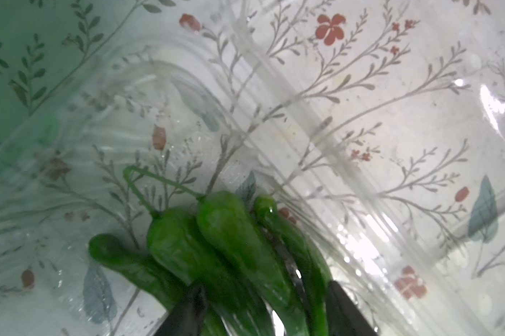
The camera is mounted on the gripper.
Question: Aligning with the container seen at (305, 95). Lateral correction? Vertical correction, in cm?
Answer: right 2.0 and up 6.0

